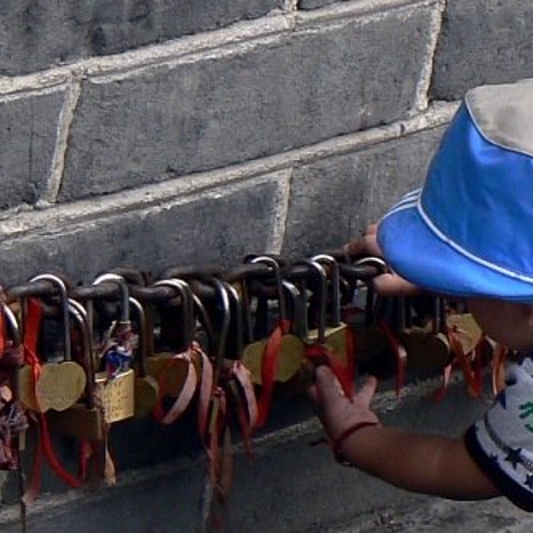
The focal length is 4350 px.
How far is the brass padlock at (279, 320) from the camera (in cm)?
580.1
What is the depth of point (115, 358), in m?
5.43
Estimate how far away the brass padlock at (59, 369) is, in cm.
531.2
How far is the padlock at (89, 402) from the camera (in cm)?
539.8
